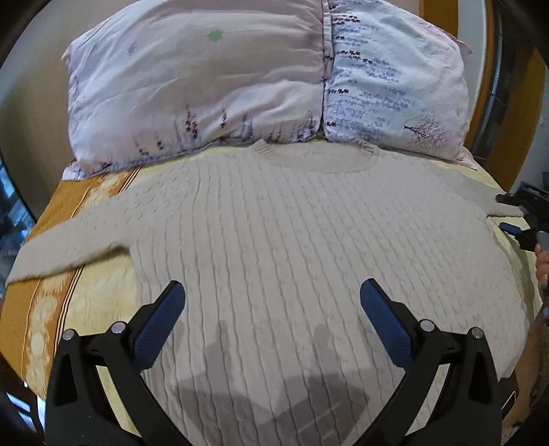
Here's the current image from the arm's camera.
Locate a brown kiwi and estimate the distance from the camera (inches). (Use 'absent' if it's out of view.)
absent
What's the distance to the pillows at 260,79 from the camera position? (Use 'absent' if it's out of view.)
Measured from the camera, the pillows at 260,79 is 11.3in away.
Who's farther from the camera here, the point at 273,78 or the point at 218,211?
Comparing the point at 273,78 with the point at 218,211, the object at greater depth is the point at 273,78.
